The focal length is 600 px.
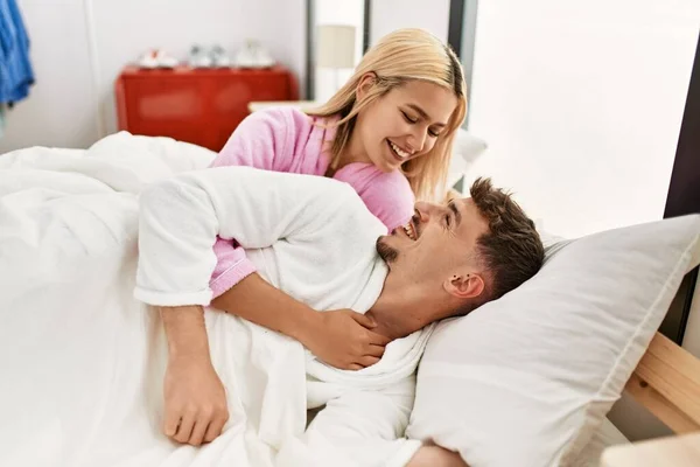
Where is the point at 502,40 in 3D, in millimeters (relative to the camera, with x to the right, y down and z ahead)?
(491, -622, 1940)

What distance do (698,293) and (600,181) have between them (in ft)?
1.70

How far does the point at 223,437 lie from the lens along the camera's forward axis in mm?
875

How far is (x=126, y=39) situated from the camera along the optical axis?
393 centimetres

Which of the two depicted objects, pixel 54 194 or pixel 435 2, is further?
pixel 435 2

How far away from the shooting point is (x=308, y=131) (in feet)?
4.91

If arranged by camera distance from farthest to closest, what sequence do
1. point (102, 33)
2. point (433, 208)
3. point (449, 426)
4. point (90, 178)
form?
1. point (102, 33)
2. point (90, 178)
3. point (433, 208)
4. point (449, 426)

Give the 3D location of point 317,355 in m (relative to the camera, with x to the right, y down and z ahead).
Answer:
(-0.05, 0.21, 1.02)

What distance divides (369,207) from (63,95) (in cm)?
318

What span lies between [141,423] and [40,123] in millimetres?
3585

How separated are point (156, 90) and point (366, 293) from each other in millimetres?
2876

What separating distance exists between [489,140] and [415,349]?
3.76 feet

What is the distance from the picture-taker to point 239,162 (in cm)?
133

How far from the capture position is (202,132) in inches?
146

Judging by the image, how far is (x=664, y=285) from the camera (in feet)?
2.70

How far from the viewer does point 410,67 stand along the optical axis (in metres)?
1.34

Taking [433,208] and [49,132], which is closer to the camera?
[433,208]

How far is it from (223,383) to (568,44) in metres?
1.22

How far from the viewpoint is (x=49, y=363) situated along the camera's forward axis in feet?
2.95

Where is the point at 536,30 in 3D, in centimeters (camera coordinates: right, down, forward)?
(53, -58, 173)

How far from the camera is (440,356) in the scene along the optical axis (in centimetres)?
95

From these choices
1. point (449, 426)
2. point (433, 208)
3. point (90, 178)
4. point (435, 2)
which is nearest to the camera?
point (449, 426)
